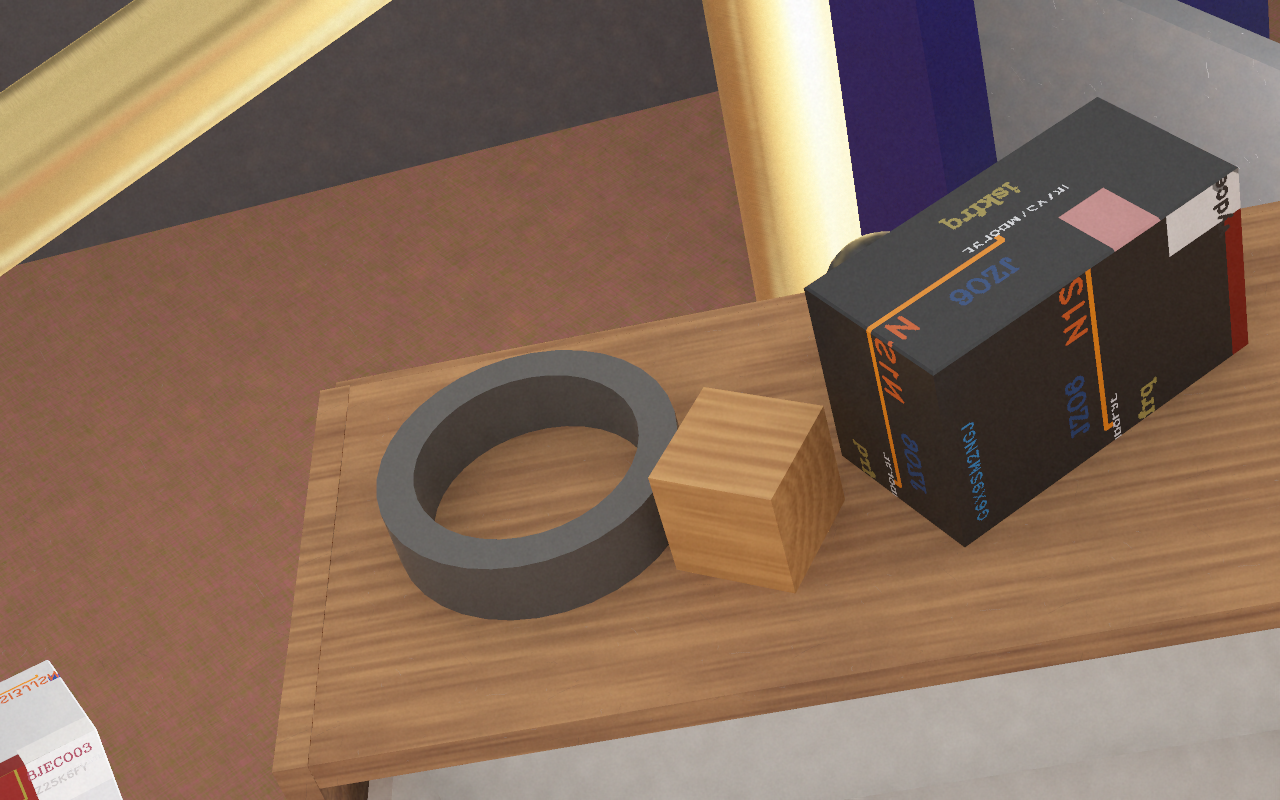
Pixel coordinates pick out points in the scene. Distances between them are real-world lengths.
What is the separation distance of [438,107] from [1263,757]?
269.6 centimetres

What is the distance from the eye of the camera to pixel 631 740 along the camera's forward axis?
74.2cm

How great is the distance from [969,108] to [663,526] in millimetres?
1631

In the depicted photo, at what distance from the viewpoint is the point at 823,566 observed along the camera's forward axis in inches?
26.96

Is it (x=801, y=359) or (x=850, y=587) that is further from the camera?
(x=801, y=359)

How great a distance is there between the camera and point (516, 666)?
68.3 cm

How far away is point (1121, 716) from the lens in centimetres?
74.0

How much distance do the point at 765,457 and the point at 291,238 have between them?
272.8 cm

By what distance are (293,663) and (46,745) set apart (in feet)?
1.196

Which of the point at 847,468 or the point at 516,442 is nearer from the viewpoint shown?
the point at 847,468

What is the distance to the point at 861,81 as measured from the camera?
2.303 metres

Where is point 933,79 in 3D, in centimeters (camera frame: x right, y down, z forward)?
(29.3, -32.0, 219.6)

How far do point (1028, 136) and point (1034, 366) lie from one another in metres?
0.894

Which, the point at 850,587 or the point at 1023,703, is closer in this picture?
the point at 850,587

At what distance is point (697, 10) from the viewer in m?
3.260

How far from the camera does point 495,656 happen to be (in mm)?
688

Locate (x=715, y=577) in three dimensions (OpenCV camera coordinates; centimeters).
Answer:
(2.4, 5.6, 69.2)

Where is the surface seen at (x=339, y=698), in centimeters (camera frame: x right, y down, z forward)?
(-9.4, 9.4, 69.0)

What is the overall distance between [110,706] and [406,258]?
2.788ft

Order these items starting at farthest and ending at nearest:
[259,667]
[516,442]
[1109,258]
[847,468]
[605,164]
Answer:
[605,164] → [259,667] → [516,442] → [847,468] → [1109,258]

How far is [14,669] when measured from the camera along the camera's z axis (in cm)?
276.2

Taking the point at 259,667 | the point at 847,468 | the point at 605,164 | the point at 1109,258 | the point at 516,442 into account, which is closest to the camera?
the point at 1109,258

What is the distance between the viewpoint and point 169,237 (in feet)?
11.152
